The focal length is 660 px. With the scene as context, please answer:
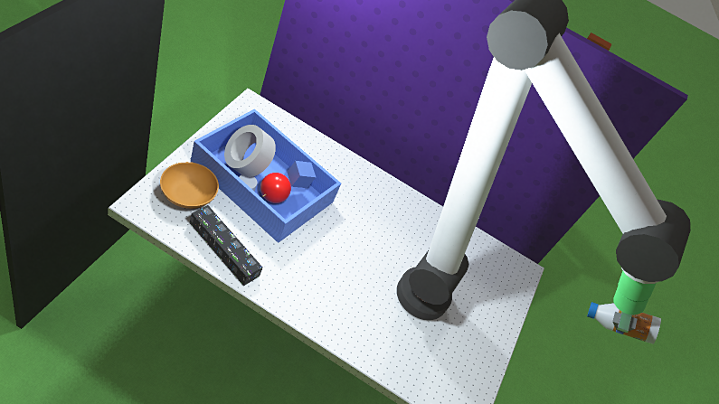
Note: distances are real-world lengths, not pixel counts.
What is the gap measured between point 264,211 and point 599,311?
0.73 m

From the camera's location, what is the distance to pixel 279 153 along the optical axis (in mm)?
1677

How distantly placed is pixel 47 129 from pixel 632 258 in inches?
53.09

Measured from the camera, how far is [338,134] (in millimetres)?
1937

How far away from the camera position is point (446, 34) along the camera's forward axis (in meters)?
1.59

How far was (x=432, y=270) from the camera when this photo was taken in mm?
1414

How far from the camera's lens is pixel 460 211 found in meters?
1.30

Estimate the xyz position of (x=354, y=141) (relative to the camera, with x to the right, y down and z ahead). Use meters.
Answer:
(-0.013, -0.176, 1.926)

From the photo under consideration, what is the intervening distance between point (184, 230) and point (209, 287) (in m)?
0.98

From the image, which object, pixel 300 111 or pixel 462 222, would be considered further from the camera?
pixel 300 111

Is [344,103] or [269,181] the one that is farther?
[344,103]

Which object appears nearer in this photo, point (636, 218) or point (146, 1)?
point (636, 218)

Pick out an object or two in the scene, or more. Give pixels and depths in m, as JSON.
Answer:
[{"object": "bottle", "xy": [642, 324], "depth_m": 1.249}, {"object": "box", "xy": [225, 245], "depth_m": 1.427}, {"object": "bowl", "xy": [189, 184], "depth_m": 1.543}]

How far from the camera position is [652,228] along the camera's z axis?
1085 millimetres

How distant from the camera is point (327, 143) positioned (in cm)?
178.0

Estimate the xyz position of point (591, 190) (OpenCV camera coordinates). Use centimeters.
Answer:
(58.1, -2.9, 167.4)

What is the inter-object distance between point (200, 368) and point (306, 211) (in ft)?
3.13

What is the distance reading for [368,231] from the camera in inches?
64.09
